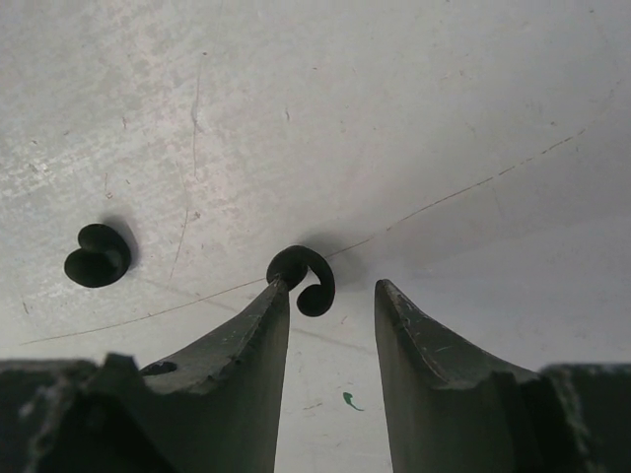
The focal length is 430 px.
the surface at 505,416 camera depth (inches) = 1.7
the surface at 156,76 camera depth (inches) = 5.7
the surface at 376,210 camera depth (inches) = 5.8
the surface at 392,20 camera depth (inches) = 4.8
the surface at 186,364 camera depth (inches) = 3.1
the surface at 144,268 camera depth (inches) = 7.1
